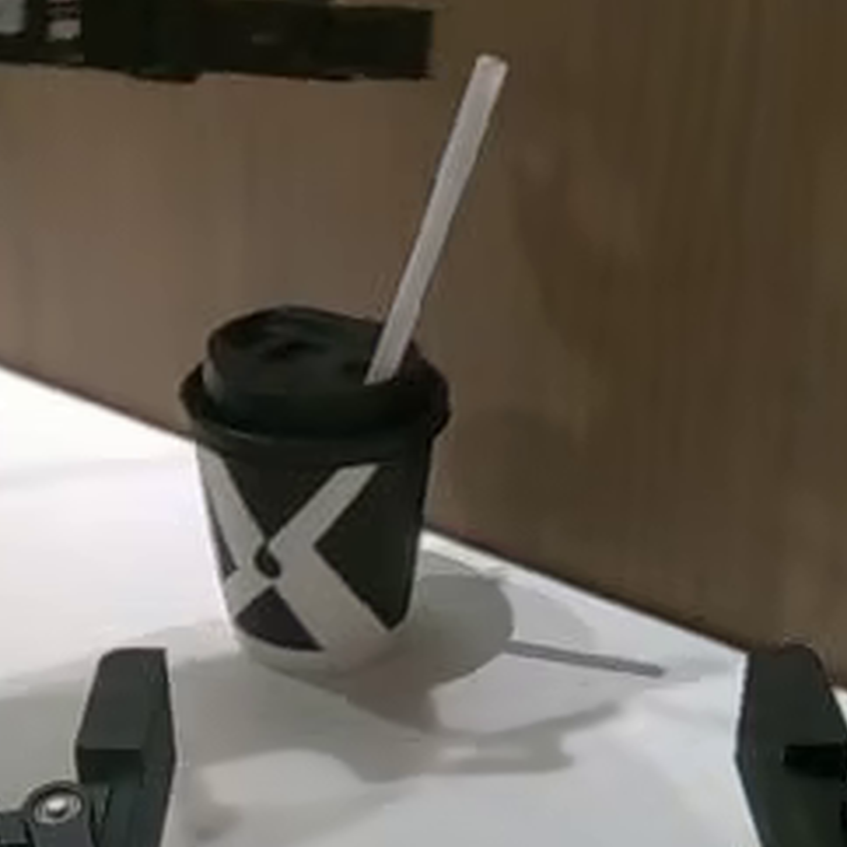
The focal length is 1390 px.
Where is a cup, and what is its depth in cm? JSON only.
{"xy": [313, 453], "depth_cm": 42.6}
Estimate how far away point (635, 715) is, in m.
0.455
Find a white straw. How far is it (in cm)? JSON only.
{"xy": [414, 288], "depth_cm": 42.6}
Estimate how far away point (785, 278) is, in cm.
43.4
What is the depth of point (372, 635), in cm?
47.4
